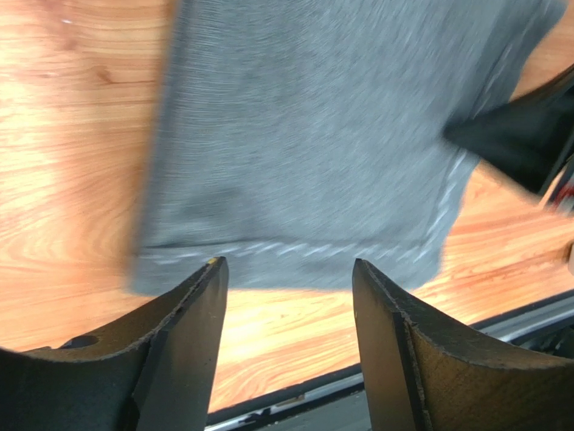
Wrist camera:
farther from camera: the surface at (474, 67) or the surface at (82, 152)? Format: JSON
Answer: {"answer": "surface at (474, 67)"}
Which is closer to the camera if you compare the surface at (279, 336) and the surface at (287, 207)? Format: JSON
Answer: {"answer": "surface at (287, 207)"}
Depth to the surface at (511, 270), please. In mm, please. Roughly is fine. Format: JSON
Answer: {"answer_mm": 421}
